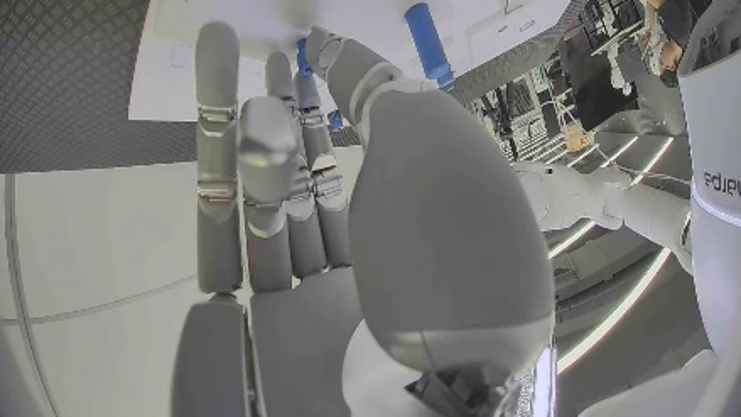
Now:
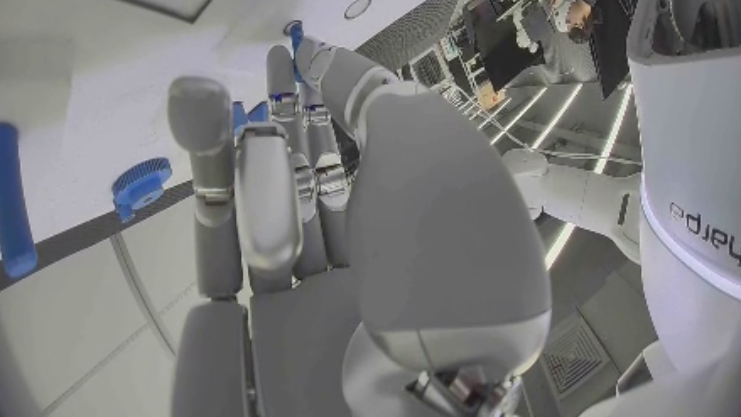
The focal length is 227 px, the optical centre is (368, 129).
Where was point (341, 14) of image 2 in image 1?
[518, 26]
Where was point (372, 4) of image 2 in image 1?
[531, 24]
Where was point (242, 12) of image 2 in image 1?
[496, 13]
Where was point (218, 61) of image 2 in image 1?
[468, 33]
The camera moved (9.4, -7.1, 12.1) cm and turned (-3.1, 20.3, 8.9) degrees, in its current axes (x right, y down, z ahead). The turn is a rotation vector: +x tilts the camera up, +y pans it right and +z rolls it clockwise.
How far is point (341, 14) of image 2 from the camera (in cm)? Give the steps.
In image 1: (518, 26)
Lens distortion: too large to triangulate
Depth by eye ≈ 14.9 cm
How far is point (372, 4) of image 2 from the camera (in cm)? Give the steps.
In image 1: (531, 24)
Lens distortion: too large to triangulate
Depth by eye ≈ 16.3 cm
